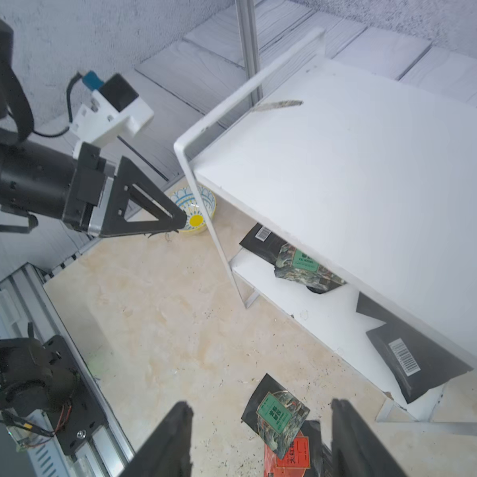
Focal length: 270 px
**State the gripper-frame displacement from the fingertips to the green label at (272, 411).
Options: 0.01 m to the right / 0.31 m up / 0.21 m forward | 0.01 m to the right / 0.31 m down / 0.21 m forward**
0.01 m to the right / 0.31 m down / 0.21 m forward

